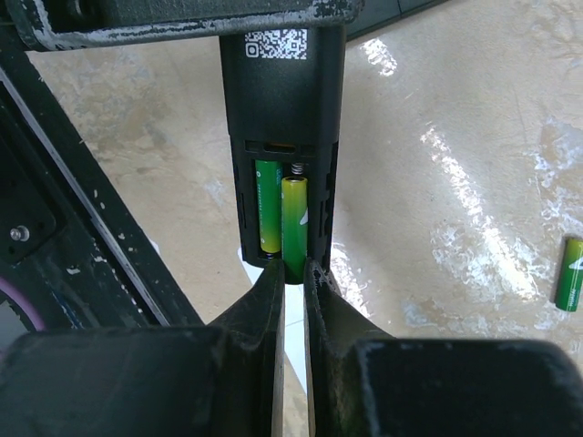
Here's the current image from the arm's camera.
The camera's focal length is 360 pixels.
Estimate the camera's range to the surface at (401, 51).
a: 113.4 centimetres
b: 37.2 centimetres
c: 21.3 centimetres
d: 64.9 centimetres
c

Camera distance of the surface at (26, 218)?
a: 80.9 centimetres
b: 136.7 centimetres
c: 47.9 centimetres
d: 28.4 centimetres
d

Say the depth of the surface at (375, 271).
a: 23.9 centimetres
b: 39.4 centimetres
a

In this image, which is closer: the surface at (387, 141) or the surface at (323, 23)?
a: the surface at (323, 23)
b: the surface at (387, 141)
a

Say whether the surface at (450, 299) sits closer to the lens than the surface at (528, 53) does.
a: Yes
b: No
b

